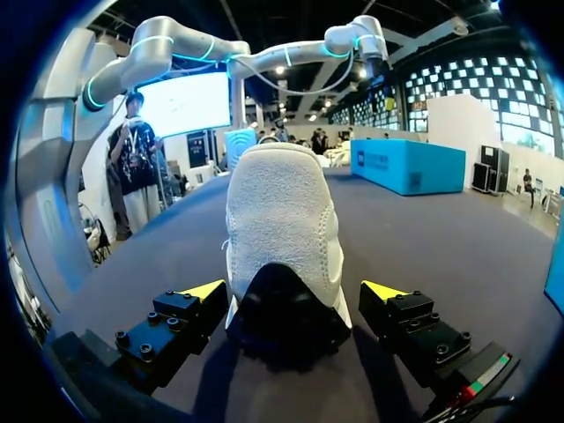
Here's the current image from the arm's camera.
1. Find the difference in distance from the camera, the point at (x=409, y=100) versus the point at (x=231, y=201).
~4.3 m
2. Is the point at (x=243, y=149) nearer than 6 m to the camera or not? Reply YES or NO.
YES
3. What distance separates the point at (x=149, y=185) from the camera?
~1.3 m
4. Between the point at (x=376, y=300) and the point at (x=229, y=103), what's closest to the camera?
The point at (x=376, y=300)
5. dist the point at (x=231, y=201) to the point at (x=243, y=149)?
~3.2 m
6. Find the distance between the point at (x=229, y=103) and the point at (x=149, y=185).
~1.1 m
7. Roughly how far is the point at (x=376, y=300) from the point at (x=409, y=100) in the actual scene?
~7.0 m
